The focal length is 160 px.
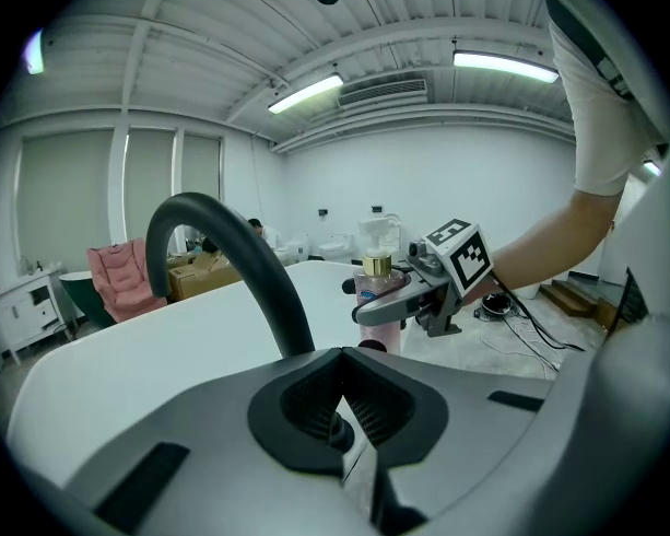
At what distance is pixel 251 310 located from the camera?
68.6cm

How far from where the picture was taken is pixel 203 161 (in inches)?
82.69

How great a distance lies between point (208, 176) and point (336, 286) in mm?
3081

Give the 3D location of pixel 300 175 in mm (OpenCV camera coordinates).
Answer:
(-775, -2052, 3339)

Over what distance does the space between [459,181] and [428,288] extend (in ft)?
9.423

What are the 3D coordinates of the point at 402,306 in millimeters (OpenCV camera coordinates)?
(76, 43, 173)

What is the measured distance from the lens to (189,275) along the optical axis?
118.7 centimetres

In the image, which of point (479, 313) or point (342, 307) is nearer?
point (342, 307)

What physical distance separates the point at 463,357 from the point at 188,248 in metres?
3.658

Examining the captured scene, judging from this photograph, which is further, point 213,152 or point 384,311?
point 213,152

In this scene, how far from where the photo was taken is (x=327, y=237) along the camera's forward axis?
3395mm

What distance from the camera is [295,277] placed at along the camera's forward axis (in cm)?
98.6

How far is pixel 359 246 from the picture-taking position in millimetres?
3087

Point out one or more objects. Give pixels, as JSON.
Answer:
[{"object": "bottle", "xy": [375, 293]}, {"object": "curved black faucet", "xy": [236, 254]}]

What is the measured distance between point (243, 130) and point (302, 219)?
7.297ft

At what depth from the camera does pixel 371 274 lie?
8.24 inches

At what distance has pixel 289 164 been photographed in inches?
133.98

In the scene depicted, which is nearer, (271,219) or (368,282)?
(368,282)
